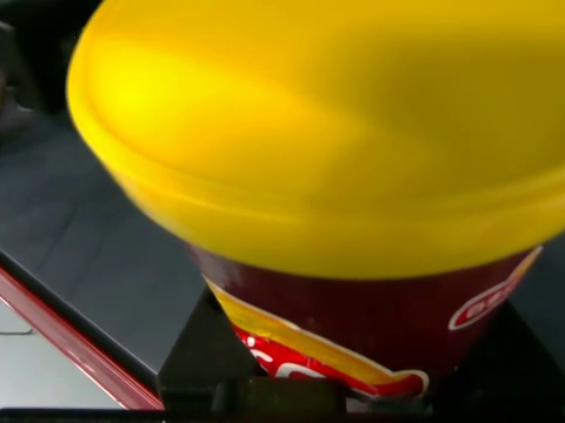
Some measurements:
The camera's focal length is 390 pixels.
Query: How far into the scene is the spot at pixel (148, 380), counting from the camera in cm?
Result: approx. 26.8 cm
Query: depth from camera for the spot at pixel (46, 313)
In cm, please.
Result: approx. 31.1 cm
Query: Which object has the greater depth, the spot at pixel (28, 225) or the spot at pixel (132, 320)?
Result: the spot at pixel (28, 225)
Query: What's nearer the camera in this picture, the spot at pixel (15, 281) or the spot at pixel (48, 161)?
Result: the spot at pixel (15, 281)
Query: Find the distance between the spot at pixel (8, 276) and the camera. In cm, please.
Result: approx. 34.0 cm
